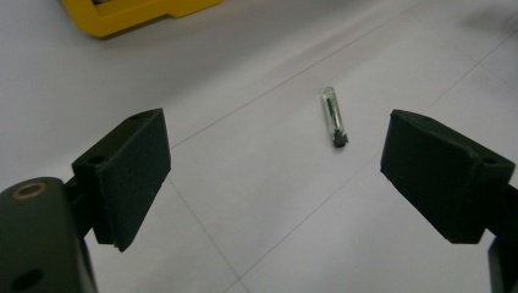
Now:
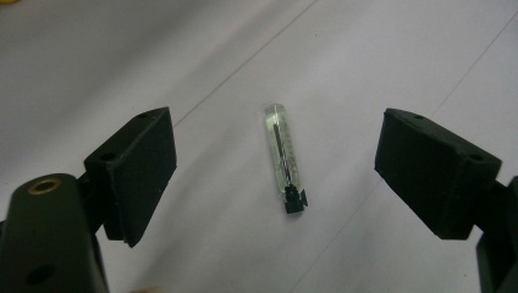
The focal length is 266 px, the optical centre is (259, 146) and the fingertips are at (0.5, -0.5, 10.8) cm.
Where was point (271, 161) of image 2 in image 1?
[324, 119]
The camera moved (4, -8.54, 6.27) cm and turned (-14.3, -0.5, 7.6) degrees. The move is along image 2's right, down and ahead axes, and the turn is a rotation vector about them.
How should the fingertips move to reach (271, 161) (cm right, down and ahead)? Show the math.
Match in image 1: (324, 119)
Lens distortion: small
Corrected for the turn = (324, 119) rotated by (14.3, 0.5, -7.6) degrees = (322, 39)
Disparity in y = 39 - 161 = -122 px
Pixels from centre = 39 - 146 = -107 px
Depth = (focal length * move down - pixels from centre * move ahead) / disparity = (266 * (-8.54) - (-107) * 6.27) / (-122) = (-2271.64 - (-670.89)) / (-122) = -1600.75 / (-122) = 13.1 cm
Right of the camera = (x - centre x) * depth / focal length = (271 - 259) * 13.1 / 266 = 0.6 cm
Down from the camera = (y - centre y) * depth / focal length = (161 - 146) * 13.1 / 266 = 0.7 cm
From the fingertips = (right, down, depth) - fingertips = (0.6, 0.7, 13.1) - (0.5, -0.5, 10.8) = (0.1, 1.2, 2.3) cm
Between the fingers? no
